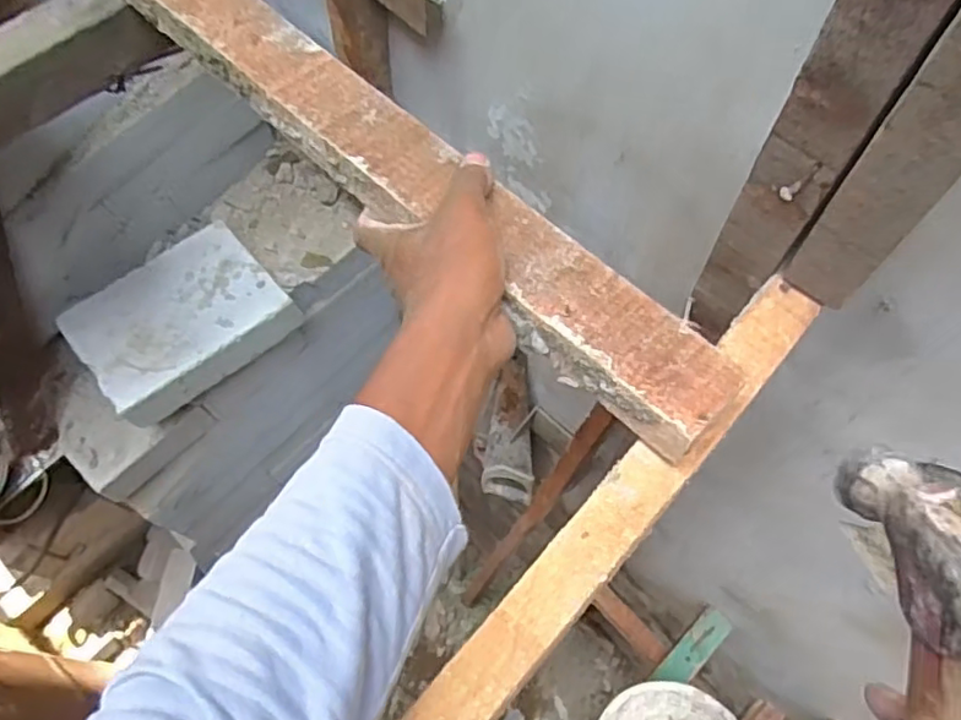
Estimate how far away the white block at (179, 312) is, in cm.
108.5
